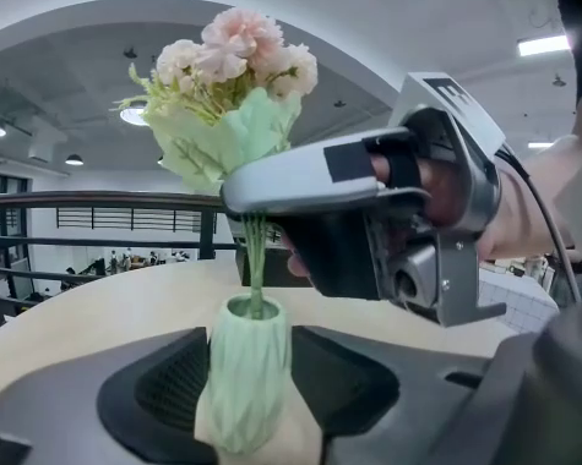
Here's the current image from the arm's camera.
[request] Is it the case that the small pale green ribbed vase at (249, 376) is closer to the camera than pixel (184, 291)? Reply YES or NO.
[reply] YES.
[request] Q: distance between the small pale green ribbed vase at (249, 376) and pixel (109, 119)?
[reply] Approximately 5.674 m.
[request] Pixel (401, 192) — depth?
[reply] Approximately 0.083 m.
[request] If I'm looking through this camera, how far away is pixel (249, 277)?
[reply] Approximately 0.419 m.
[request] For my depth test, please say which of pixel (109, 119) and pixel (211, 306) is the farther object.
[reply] Pixel (109, 119).
